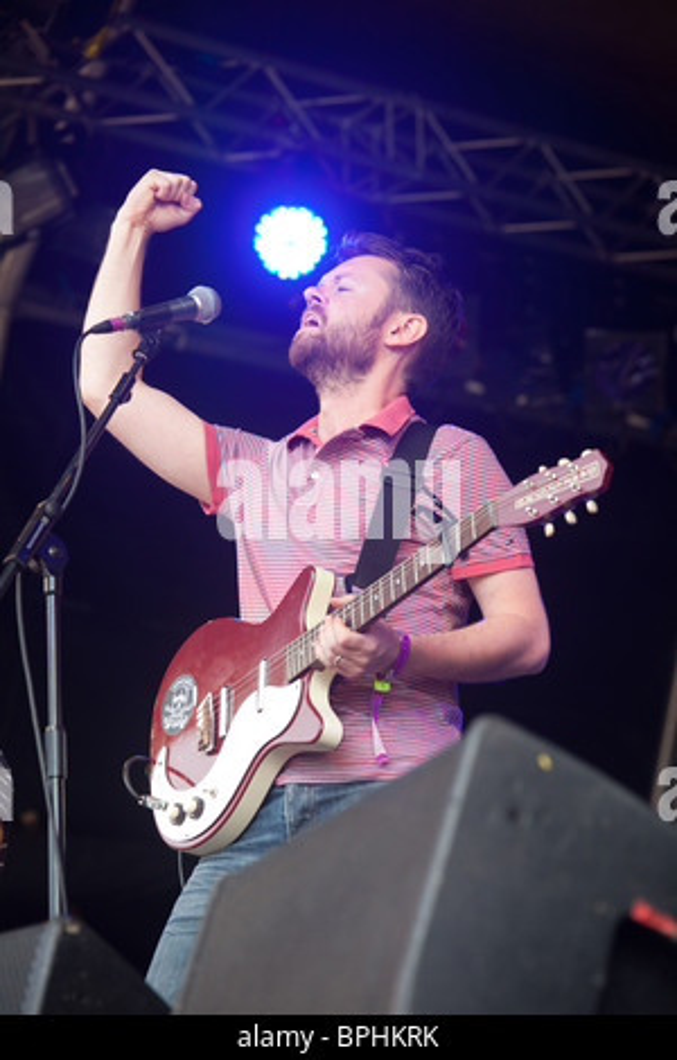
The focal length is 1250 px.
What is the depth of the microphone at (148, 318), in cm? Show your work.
Edges: (85, 332), (218, 317)
Physical size across the line of sight ~ 27.5 cm
Apparent size = sqrt((218 - 85)**2 + (332 - 317)**2) = 134 px
Depth = focal length * physical size / apparent size = 1250 * 27.5 / 134 = 256.5 cm
